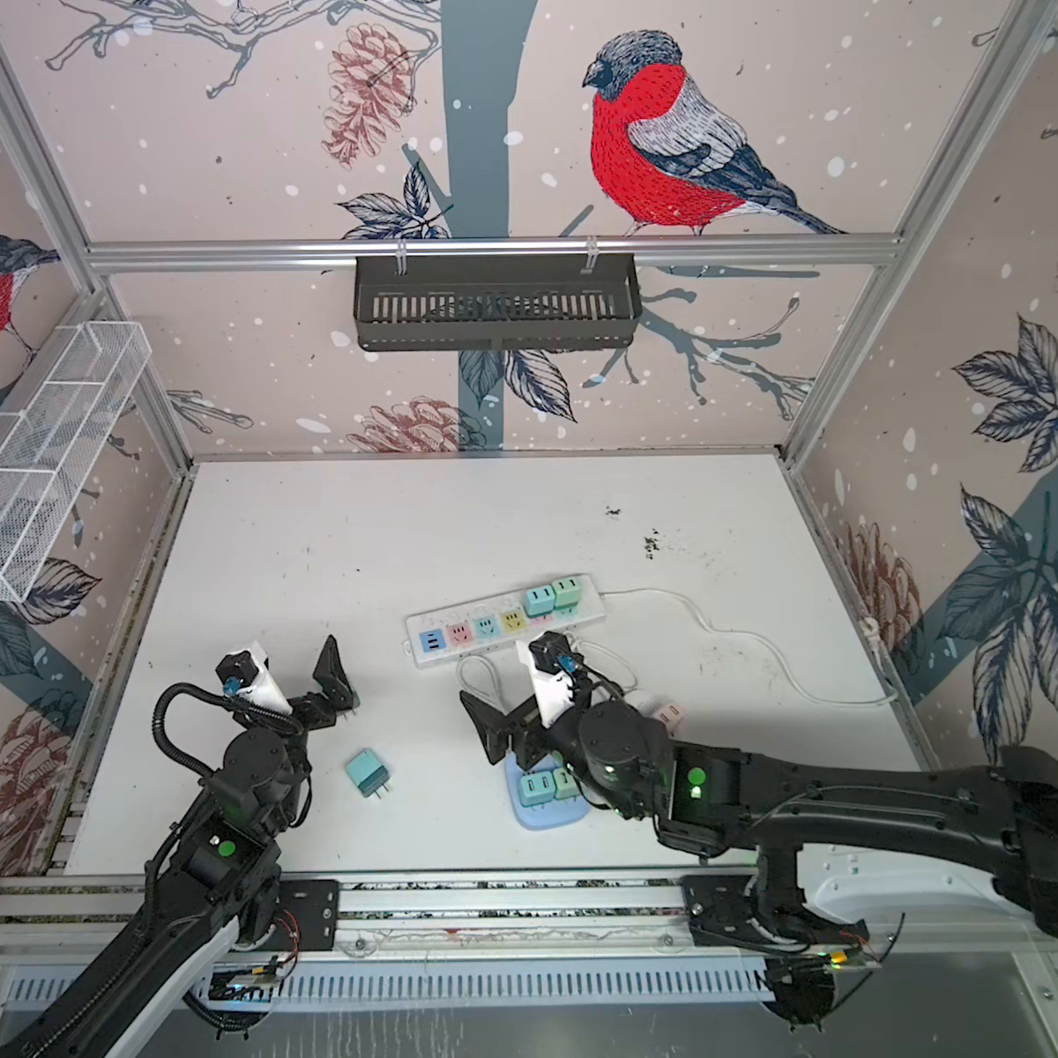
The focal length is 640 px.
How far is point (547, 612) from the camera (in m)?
0.97
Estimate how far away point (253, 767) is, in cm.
60.1
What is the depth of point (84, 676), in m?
0.97
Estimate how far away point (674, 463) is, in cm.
125.7
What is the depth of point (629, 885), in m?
0.78
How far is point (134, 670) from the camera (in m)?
0.97
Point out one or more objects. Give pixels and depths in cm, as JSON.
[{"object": "white wire mesh shelf", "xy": [33, 465], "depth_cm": 79.5}]
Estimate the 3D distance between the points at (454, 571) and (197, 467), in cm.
56.4
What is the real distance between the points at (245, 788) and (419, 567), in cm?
52.7
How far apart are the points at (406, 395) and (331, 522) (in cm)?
27.0
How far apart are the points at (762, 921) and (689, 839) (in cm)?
28.9
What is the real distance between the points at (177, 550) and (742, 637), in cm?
93.9
